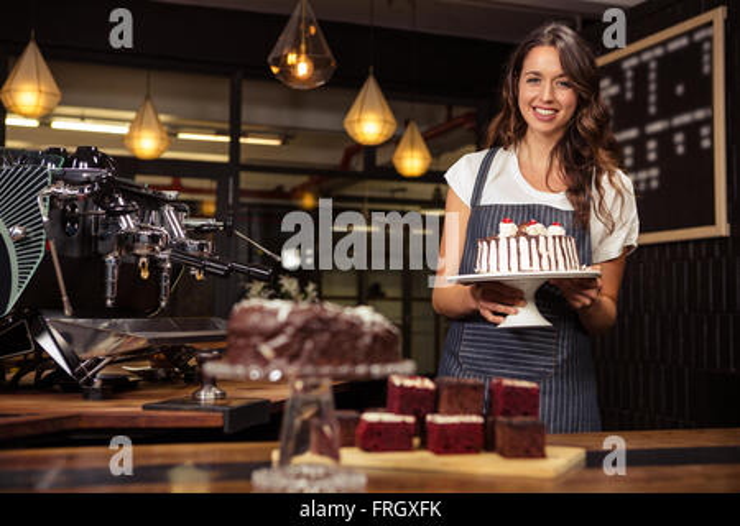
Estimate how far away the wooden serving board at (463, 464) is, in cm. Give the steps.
Edges: (341, 461), (583, 461)
Real size ≈ 34.8 cm
Size in pixels = 583 - 341 = 242 px
Focal length ≈ 870 px
Distance = focal length * real size / size in pixels = 870 * 34.8 / 242 = 125.1 cm
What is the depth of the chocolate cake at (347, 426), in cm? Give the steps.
Edges: (347, 409), (347, 447)
Real size ≈ 5.7 cm
Size in pixels = 447 - 409 = 38 px
Distance = focal length * real size / size in pixels = 870 * 5.7 / 38 = 130.5 cm
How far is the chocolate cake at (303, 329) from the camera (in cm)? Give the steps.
Edges: (227, 331), (401, 334)
Real size ≈ 21.8 cm
Size in pixels = sqrt((401 - 227)^2 + (334 - 331)^2) = 174 px
Distance = focal length * real size / size in pixels = 870 * 21.8 / 174 = 109.0 cm
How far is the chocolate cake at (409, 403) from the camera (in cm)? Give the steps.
Edges: (419, 376), (420, 435)
Real size ≈ 9.1 cm
Size in pixels = sqrt((420 - 419)^2 + (435 - 376)^2) = 59 px
Distance = focal length * real size / size in pixels = 870 * 9.1 / 59 = 134.2 cm
